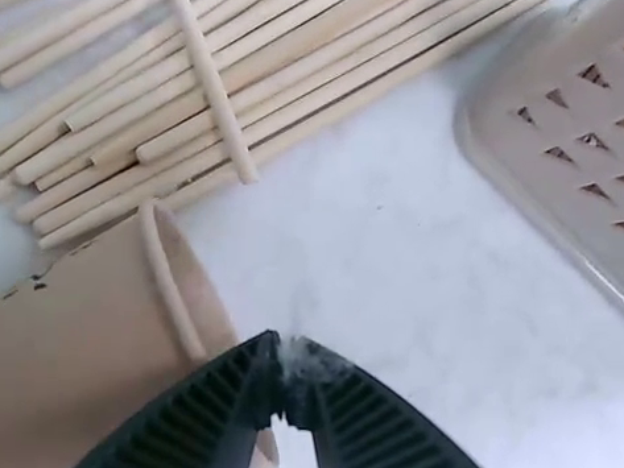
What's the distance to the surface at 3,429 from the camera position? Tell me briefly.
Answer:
The z-distance from the camera to the surface at 3,429 is 4.9 inches.
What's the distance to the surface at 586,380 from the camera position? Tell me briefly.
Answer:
The z-distance from the camera to the surface at 586,380 is 8.1 inches.
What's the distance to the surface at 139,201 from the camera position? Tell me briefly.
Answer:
The z-distance from the camera to the surface at 139,201 is 7.2 inches.
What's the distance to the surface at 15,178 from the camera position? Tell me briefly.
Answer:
The z-distance from the camera to the surface at 15,178 is 7.1 inches.
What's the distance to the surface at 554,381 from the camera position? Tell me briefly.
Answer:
The z-distance from the camera to the surface at 554,381 is 8.0 inches.
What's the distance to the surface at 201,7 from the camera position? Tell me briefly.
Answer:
The z-distance from the camera to the surface at 201,7 is 7.6 inches.
